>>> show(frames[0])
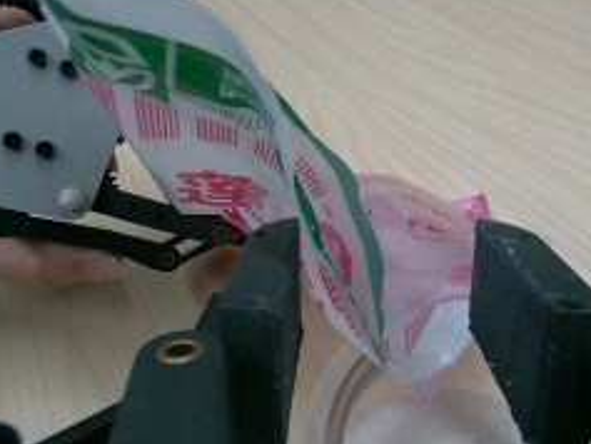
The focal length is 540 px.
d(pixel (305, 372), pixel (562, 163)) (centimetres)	18.4
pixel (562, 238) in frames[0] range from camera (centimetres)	26.0
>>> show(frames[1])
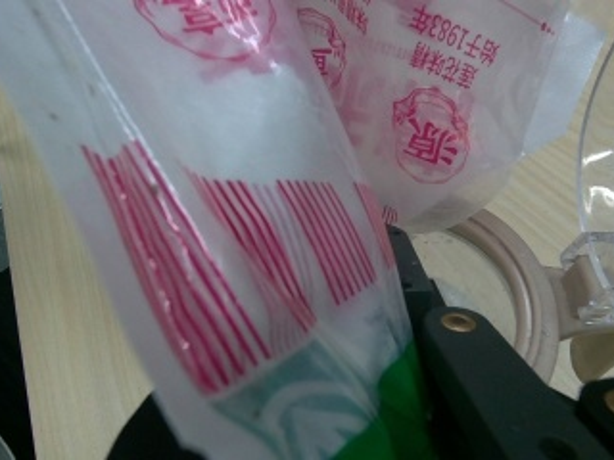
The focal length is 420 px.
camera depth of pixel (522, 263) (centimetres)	11.1
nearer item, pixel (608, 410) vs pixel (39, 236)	pixel (608, 410)
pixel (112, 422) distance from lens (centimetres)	20.4
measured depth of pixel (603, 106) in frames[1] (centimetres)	9.3
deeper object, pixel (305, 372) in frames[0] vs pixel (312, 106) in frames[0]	pixel (312, 106) in frames[0]
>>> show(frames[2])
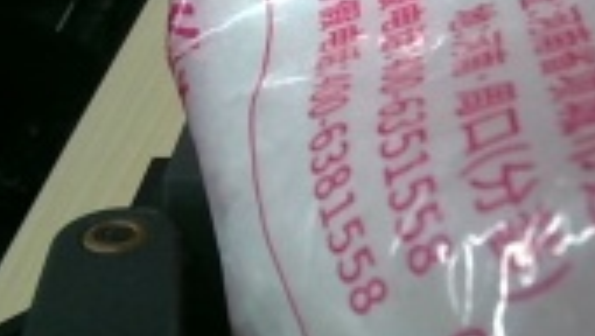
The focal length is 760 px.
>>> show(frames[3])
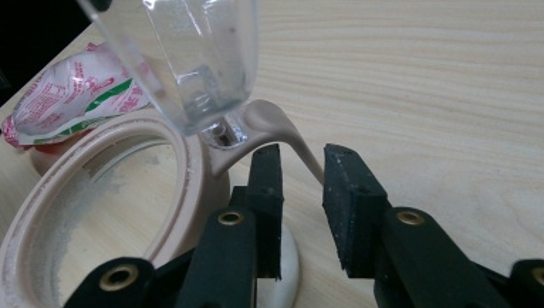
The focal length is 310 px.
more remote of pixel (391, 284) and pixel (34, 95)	pixel (34, 95)
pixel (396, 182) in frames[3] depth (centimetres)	16.1
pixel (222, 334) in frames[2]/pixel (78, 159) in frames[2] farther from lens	pixel (78, 159) in frames[2]
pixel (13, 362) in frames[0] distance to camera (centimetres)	27.1
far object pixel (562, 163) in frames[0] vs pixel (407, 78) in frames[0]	pixel (407, 78) in frames[0]
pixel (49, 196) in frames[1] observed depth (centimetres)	30.5
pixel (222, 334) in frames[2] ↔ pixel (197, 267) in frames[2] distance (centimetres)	0.8
